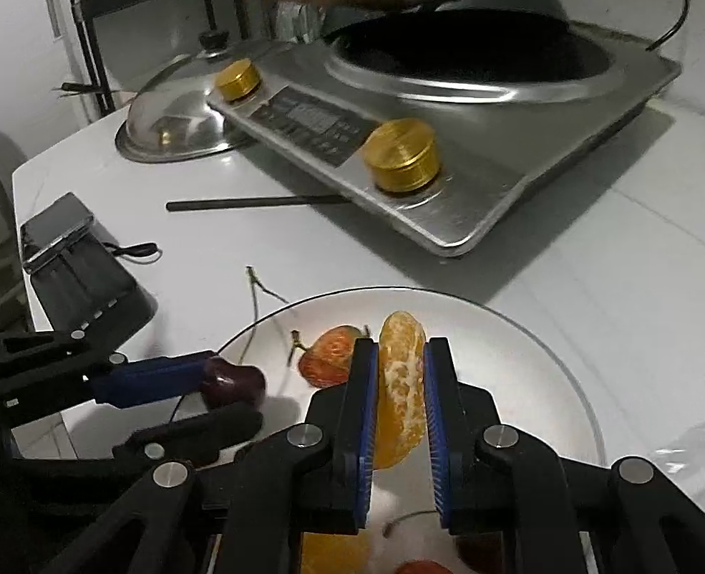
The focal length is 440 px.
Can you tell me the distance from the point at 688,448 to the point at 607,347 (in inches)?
3.20

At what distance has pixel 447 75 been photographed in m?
0.28

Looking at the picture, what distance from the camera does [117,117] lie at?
1.948 ft

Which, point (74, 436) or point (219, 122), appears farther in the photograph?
point (219, 122)

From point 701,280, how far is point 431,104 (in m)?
0.23

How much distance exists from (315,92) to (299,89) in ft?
0.07

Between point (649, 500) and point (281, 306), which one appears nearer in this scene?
point (649, 500)

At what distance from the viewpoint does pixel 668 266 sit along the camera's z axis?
9.76 inches

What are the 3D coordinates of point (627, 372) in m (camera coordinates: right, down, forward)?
(0.147, 0.051, 0.204)

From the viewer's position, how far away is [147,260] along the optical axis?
325 mm

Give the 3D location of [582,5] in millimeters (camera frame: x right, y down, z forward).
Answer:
(307, -376, 446)

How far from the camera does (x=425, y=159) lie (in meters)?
0.21

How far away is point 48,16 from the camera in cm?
84.7

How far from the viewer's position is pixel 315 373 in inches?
8.08

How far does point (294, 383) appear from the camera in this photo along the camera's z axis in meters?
0.22

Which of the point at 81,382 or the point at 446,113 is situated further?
the point at 446,113

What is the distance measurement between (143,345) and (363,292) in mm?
152
